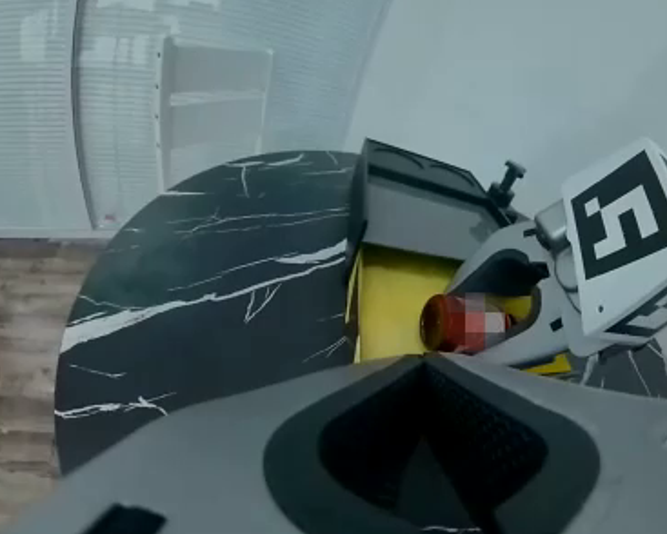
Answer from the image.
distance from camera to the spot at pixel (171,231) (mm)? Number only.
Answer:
296
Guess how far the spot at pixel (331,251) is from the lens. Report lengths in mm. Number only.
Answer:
325
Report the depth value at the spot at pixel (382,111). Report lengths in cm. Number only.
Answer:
108.2
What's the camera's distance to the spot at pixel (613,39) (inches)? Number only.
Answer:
11.1
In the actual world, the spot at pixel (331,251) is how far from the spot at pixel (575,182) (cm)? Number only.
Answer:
25.6
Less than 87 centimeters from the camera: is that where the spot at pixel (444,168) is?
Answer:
yes
